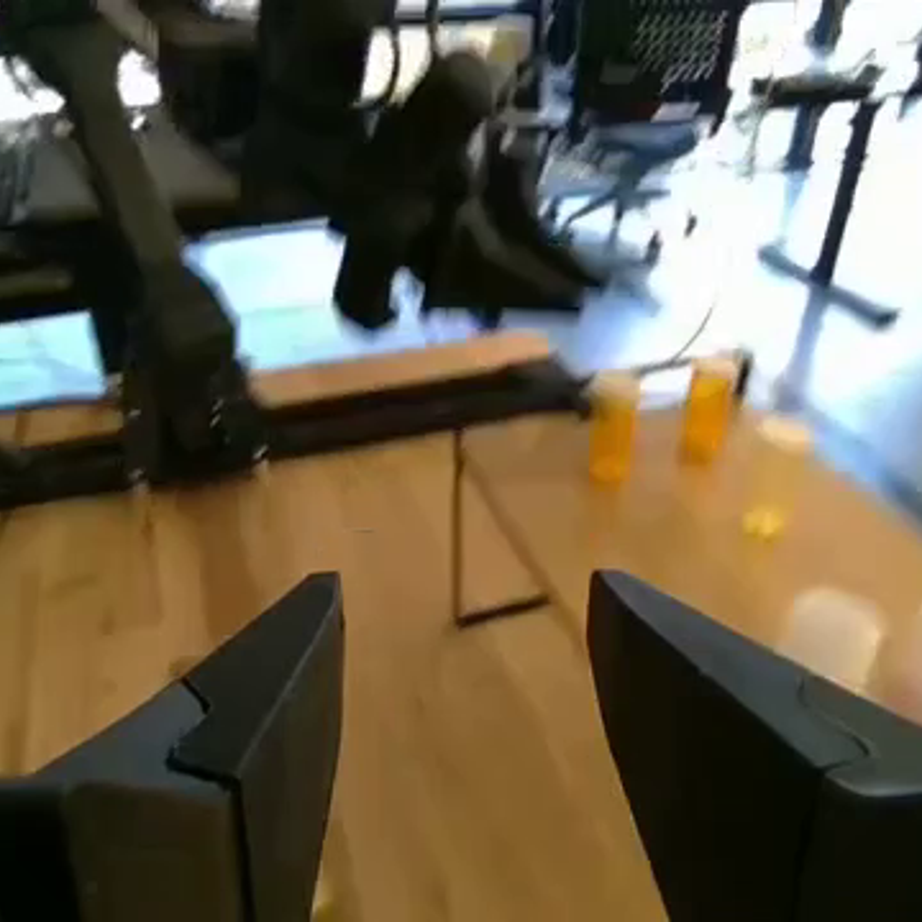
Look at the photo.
1. Distance from the jaw tips to the yellowish medicine bottle at (710, 395) along the approach axis?
a: 35.4 cm
b: 24.5 cm
a
2. How far across, left or right, is the yellowish medicine bottle at (710, 395) from the jaws?
a: 16.2 cm to the right
b: 16.2 cm to the left
a
